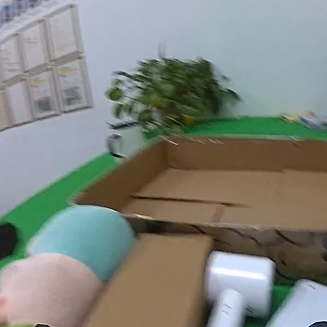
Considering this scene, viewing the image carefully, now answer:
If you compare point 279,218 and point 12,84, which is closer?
point 279,218

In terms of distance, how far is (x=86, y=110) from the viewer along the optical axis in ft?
5.473

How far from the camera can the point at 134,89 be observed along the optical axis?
1289 mm

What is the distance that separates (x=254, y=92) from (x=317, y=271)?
114.0cm

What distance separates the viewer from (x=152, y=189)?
57.2 centimetres

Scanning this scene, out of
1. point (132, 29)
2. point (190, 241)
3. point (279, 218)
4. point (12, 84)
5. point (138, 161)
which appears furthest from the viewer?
point (12, 84)

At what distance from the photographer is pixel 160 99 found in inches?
45.00

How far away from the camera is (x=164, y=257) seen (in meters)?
0.263

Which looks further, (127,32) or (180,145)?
(127,32)

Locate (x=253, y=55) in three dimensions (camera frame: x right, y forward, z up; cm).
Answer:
(38.6, 124.1, 50.5)

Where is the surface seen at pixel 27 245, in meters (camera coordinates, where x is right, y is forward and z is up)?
(-0.234, 0.457, -0.127)

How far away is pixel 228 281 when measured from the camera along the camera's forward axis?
0.240m

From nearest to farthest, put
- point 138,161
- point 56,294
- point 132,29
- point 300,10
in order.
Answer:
point 56,294, point 138,161, point 300,10, point 132,29

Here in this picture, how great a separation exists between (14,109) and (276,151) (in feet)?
6.188

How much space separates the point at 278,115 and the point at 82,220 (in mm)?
1190

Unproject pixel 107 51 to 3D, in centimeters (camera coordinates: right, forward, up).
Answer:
(-29.5, 150.6, 61.3)

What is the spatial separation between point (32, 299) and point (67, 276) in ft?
0.116

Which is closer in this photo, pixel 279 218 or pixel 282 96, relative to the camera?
pixel 279 218

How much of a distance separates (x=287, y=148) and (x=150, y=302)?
0.465 m

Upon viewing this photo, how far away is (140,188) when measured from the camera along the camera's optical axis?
57.0 centimetres

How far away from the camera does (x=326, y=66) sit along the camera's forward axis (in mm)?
1119

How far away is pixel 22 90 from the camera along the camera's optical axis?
183.7cm

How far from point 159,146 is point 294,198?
0.311m
